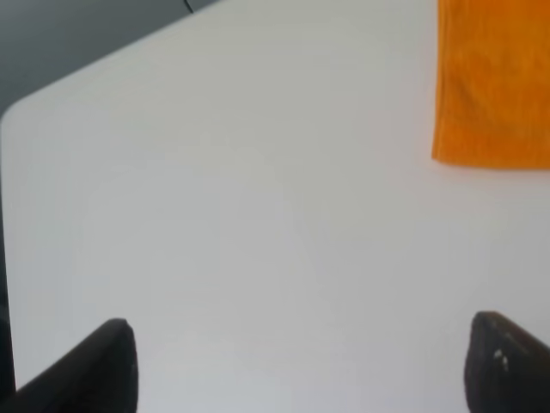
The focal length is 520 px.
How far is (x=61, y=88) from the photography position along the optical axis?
0.59 m

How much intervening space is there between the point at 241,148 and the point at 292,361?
0.20 metres

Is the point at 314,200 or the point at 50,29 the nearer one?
the point at 314,200

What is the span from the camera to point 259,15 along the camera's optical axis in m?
0.55

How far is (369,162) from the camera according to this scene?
0.43 m

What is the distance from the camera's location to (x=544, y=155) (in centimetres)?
38.0

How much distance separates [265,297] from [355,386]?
9.5cm

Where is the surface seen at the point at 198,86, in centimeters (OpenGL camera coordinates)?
(-7.7, 11.9, -53.1)

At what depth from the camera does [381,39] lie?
0.49 meters

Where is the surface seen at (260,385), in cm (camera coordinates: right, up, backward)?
(-0.9, -13.2, -38.4)

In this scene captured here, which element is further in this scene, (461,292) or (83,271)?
(83,271)

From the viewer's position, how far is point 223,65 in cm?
53.3

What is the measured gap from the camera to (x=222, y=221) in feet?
1.49

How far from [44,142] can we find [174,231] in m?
0.21

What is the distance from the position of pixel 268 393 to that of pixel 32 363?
0.22 m

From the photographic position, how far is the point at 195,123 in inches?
20.10

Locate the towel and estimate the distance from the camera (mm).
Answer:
(494, 82), 400 mm

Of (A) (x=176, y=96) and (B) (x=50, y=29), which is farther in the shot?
(B) (x=50, y=29)
